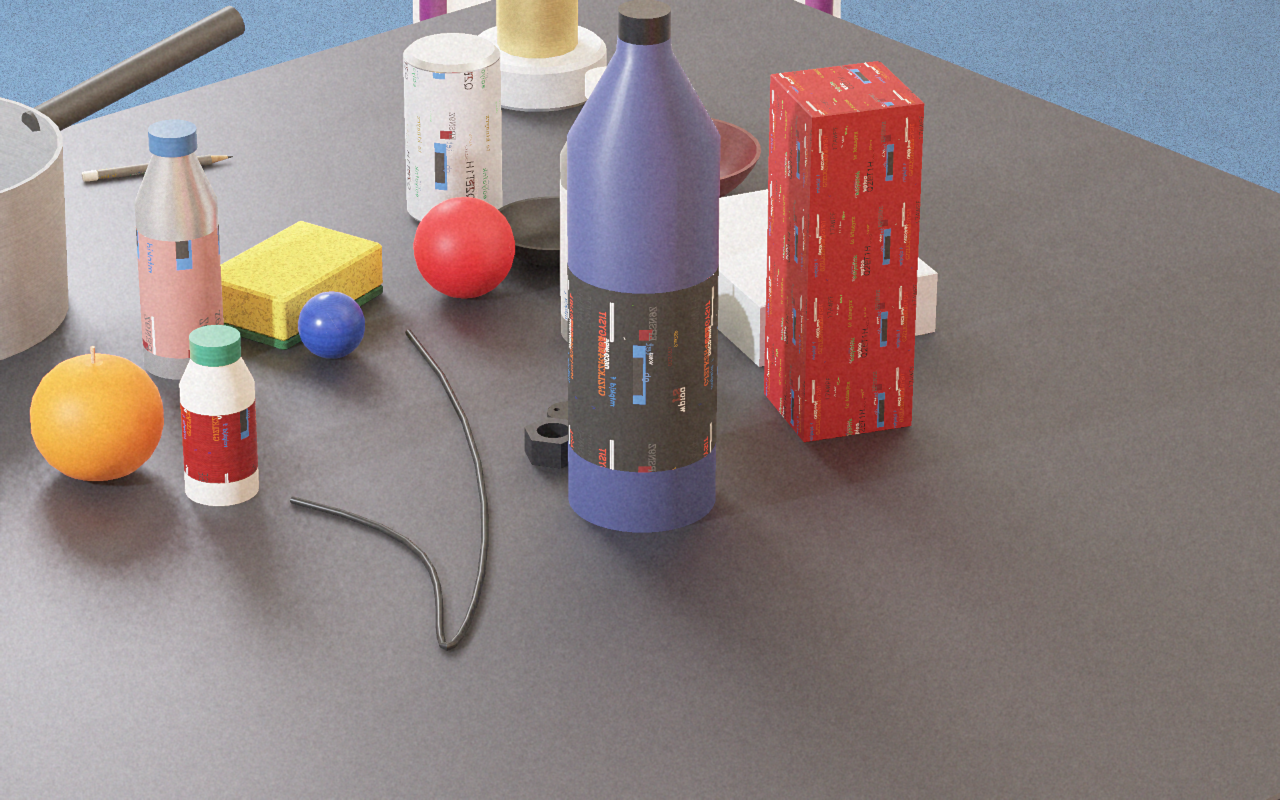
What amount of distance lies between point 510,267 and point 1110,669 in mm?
590

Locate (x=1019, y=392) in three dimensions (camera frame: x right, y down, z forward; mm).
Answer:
(239, -5, 2472)

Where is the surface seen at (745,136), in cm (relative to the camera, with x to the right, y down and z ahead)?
(7.4, -18.5, 275.7)

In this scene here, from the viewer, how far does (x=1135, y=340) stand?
2.54 metres

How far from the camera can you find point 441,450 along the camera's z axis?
2398 millimetres

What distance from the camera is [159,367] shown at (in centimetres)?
248.4

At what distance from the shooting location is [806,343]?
2378 millimetres

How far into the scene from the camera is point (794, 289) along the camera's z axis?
7.824 feet

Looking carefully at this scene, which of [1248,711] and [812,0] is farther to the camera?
[812,0]

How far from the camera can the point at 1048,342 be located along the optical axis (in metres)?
2.54

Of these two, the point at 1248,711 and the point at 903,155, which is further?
the point at 903,155

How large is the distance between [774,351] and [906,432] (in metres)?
0.10

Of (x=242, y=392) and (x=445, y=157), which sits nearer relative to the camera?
(x=242, y=392)

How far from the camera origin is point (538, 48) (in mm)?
2878

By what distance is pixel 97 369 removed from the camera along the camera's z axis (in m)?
2.33

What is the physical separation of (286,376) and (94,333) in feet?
0.47

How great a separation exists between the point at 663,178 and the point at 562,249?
1.032 feet
